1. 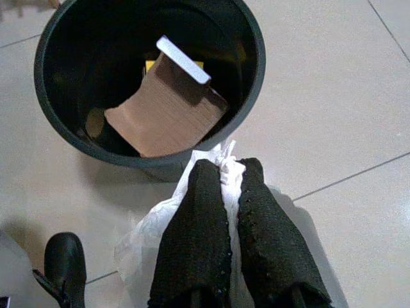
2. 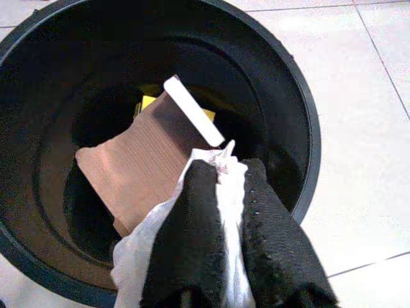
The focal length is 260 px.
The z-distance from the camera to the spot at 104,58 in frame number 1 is 14.8 inches.
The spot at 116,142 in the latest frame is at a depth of 13.0 inches.
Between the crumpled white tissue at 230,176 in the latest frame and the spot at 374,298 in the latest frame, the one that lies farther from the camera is the spot at 374,298 in the latest frame.
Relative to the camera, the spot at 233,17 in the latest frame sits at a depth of 8.4 inches.
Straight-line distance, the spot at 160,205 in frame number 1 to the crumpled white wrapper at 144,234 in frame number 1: 0.4 inches.
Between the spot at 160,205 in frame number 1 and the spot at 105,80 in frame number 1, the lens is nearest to the spot at 160,205 in frame number 1.
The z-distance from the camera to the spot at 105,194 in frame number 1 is 19.4 inches.
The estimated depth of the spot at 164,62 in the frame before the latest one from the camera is 16.7 inches.
